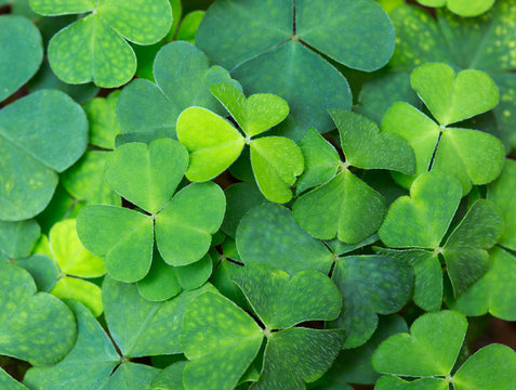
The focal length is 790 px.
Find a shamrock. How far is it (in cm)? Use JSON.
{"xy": [157, 215], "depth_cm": 16.6}
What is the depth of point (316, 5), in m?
0.176
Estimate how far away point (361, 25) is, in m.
0.175
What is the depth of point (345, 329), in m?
0.159
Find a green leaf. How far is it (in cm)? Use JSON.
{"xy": [170, 91], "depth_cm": 17.2}
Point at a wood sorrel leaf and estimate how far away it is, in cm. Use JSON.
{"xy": [288, 296], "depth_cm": 15.9}
